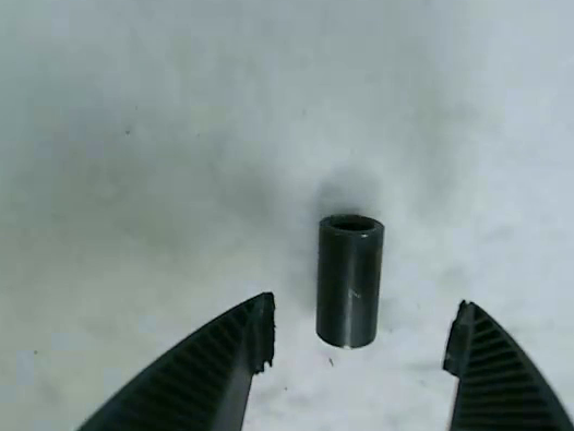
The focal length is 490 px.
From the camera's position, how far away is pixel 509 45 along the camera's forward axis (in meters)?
0.133

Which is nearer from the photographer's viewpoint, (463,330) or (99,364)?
(463,330)

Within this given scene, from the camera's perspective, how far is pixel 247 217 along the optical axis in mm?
147

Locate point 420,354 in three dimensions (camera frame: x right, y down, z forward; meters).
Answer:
(0.044, 0.045, 0.158)

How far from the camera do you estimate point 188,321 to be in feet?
0.518

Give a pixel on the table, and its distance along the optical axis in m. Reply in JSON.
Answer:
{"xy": [110, 130], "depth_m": 0.141}

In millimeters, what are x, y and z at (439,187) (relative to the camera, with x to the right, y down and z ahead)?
(45, -8, 143)

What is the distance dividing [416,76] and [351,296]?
0.207 feet

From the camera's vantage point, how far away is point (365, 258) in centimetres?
13.3

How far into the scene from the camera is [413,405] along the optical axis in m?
0.163

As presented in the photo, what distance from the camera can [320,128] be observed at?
140 millimetres

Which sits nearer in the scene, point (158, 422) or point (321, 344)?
point (158, 422)

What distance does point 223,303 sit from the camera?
0.510 ft

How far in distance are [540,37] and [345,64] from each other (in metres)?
0.053

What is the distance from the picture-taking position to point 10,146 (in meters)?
0.143

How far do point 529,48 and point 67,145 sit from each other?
131 millimetres

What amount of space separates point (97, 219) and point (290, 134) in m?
0.062

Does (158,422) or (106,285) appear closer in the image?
(158,422)
